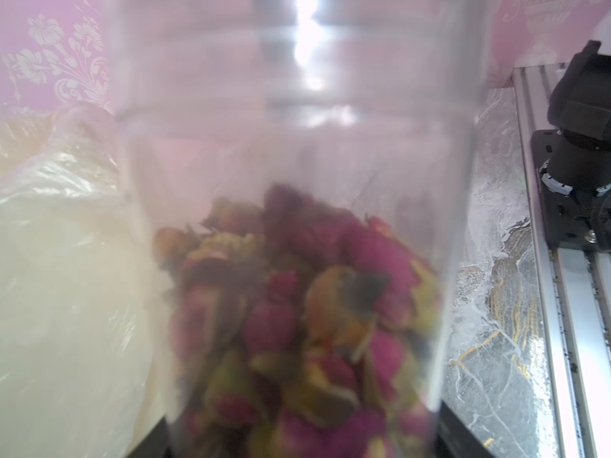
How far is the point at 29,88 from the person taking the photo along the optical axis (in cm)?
44.5

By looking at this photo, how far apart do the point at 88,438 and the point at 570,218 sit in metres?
0.45

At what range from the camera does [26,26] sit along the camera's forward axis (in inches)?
17.06

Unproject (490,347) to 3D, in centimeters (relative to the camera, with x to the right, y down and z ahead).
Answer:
(18.0, 10.7, 25.1)

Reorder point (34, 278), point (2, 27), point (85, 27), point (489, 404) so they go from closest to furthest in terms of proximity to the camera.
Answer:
point (34, 278), point (489, 404), point (2, 27), point (85, 27)

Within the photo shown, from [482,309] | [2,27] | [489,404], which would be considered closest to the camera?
[489,404]

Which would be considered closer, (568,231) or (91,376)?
(91,376)

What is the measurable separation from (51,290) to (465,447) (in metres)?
0.15

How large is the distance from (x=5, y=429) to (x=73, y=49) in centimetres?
64.1

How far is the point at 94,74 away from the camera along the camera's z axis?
520 millimetres

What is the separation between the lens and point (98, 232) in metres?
0.11

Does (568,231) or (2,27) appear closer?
(568,231)

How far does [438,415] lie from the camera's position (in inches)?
2.79

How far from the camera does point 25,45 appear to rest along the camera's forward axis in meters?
0.43

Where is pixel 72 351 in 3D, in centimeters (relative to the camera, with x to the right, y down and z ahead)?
(-9.5, 4.7, 10.8)

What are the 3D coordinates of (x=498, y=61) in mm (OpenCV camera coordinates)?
(393, -321, 517)

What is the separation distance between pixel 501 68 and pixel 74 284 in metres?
0.73

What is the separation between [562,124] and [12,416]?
17.35 inches

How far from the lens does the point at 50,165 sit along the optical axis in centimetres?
10.4

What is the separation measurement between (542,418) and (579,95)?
275 mm

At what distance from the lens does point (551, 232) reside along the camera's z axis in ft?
0.96

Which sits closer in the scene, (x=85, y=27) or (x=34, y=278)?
(x=34, y=278)

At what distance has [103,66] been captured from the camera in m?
0.53
